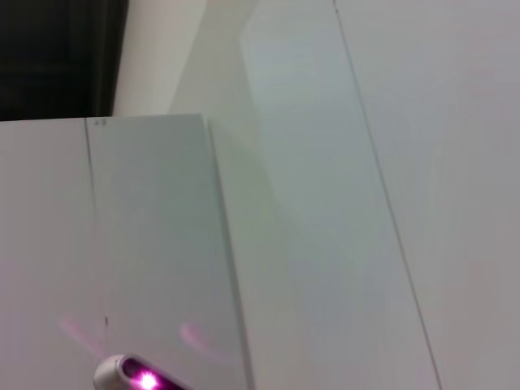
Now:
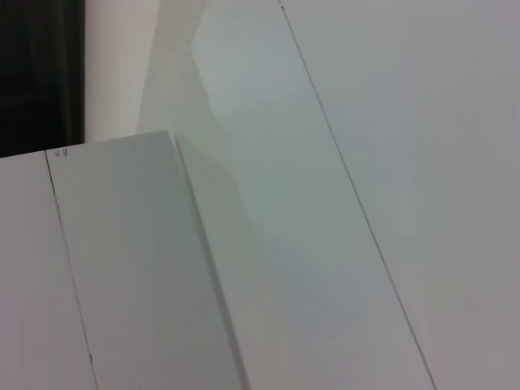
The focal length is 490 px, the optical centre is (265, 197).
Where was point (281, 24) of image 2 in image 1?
[333, 26]
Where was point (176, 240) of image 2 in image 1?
[197, 218]
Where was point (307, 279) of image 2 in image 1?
[324, 264]
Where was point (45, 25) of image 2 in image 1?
out of view
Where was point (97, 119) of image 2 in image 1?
[129, 96]
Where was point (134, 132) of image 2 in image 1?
[166, 113]
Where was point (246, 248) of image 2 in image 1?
[266, 231]
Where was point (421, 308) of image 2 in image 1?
[430, 295]
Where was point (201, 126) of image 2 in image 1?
[237, 113]
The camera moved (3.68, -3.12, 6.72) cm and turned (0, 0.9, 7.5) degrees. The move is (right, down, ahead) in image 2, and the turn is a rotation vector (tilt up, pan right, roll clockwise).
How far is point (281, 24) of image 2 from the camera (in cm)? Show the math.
Same point in image 1: (333, 26)
Lens distortion: small
Corrected for the turn = (333, 26) rotated by (0, -0.9, -7.5) degrees = (302, 19)
Parallax in x = 302 - 281 = 21 px
Pixels from centre = 302 - 265 = 37 px
Depth = (focal length * move right - pixels from centre * move ahead) / parallax = (490 * 3.68 - 37 * 6.72) / 21 = (1803.2 - 248.64) / 21 = 1554.56 / 21 = 74.0 cm
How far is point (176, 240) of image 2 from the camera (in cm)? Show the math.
Same point in image 1: (197, 218)
Lens distortion: small
Corrected for the turn = (197, 218) rotated by (0, -0.9, -7.5) degrees = (192, 227)
Parallax in x = 192 - 176 = 16 px
Pixels from centre = 192 - 265 = -73 px
Depth = (focal length * move right - pixels from centre * move ahead) / parallax = (490 * 3.68 - (-73) * 6.72) / 16 = (1803.2 - (-490.56)) / 16 = 2293.76 / 16 = 143.4 cm
